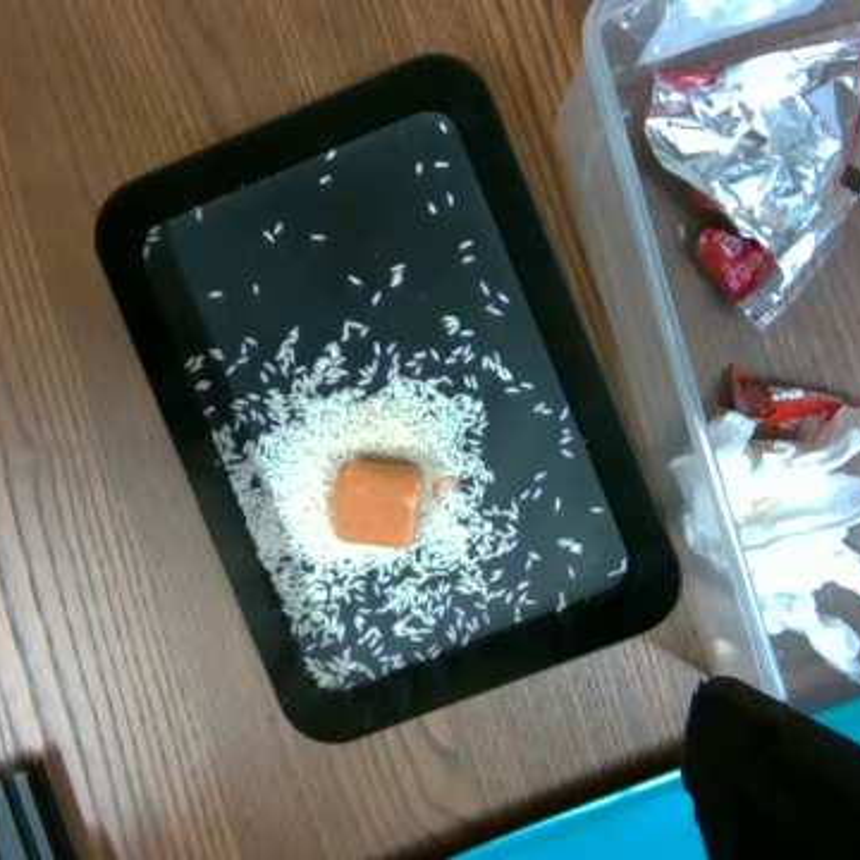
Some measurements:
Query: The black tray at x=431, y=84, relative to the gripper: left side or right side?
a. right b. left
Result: a.
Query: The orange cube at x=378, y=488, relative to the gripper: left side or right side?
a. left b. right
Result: b.
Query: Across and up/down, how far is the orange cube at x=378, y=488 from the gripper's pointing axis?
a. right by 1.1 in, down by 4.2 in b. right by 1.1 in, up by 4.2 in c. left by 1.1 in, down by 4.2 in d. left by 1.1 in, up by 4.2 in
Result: a.
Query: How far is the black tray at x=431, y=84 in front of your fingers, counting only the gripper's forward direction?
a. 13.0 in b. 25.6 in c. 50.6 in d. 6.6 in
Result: a.
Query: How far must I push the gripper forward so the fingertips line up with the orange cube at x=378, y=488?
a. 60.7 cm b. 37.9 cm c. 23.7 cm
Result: c.
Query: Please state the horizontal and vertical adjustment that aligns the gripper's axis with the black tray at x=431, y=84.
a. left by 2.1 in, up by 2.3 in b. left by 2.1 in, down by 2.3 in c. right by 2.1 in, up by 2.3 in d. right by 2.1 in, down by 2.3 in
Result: c.
